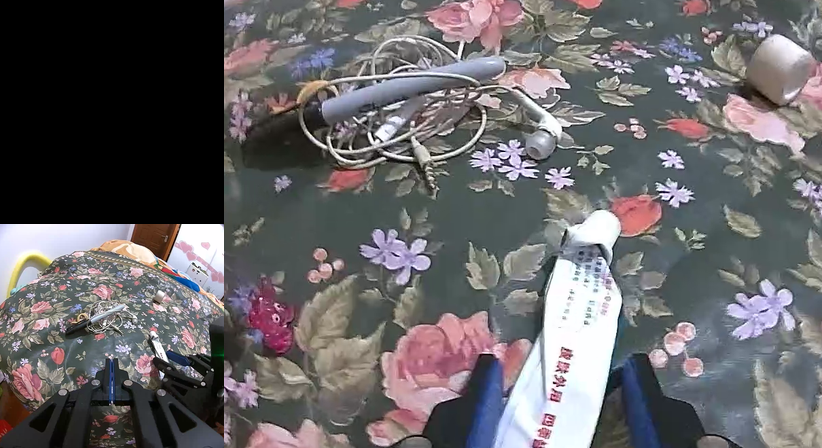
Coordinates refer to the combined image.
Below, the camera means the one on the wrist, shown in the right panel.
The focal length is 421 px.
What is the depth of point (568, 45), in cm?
22.7
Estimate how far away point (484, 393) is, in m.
0.10
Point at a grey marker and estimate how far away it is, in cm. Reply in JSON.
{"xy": [406, 91], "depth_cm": 16.2}
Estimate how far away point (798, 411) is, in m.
0.12
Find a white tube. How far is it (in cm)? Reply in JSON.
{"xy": [569, 359], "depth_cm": 12.2}
